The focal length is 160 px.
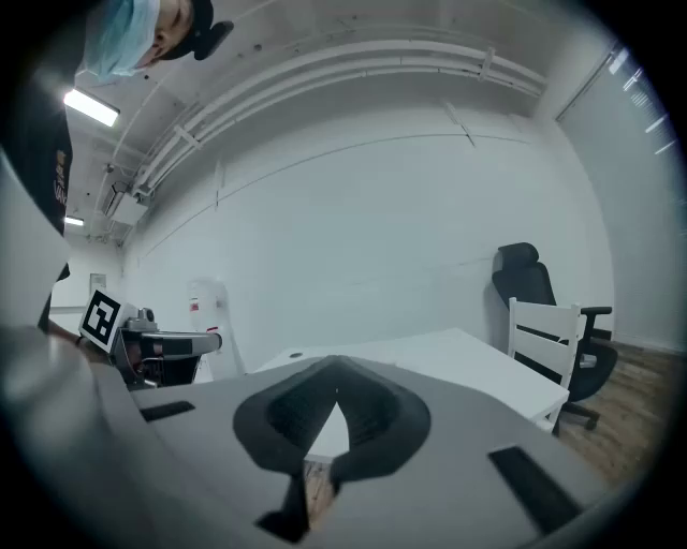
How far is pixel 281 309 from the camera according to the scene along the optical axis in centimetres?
113.1

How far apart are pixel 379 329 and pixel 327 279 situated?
1.553 feet

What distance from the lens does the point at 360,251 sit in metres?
1.048

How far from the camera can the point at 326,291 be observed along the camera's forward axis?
1075mm

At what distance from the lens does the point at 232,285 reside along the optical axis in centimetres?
122.9

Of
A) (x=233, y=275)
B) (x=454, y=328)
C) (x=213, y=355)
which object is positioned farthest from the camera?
(x=233, y=275)

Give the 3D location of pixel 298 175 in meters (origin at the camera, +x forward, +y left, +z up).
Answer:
(1.165, 0.332, 0.813)

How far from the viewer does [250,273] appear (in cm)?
119.7

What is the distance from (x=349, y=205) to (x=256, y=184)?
2.925 feet

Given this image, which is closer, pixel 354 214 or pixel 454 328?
pixel 454 328

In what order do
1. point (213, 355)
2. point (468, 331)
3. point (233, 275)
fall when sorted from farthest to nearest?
1. point (233, 275)
2. point (213, 355)
3. point (468, 331)

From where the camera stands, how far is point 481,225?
2.940 ft

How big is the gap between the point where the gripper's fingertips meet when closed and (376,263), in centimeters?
95.9

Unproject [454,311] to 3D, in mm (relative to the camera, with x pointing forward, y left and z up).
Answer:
(914, -744, -233)

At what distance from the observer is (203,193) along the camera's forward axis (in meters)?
1.377

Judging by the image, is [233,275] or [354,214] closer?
[354,214]

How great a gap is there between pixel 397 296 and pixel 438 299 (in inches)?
10.65

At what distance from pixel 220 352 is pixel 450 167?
2298mm

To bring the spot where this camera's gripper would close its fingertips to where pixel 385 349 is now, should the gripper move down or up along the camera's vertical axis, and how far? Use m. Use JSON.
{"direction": "down", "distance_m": 0.264}

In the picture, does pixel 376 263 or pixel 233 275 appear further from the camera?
pixel 233 275

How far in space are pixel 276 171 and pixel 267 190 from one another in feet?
0.644

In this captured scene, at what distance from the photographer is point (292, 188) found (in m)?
1.168

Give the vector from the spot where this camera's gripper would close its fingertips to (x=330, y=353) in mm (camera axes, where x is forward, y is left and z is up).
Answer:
(604, 40, -309)

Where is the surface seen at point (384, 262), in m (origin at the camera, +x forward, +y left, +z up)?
(1.016, -0.287, 0.088)

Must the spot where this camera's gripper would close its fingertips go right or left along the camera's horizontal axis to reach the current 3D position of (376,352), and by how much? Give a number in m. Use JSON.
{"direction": "right", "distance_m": 0.159}

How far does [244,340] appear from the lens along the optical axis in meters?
1.188

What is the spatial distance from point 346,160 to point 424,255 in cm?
92.4
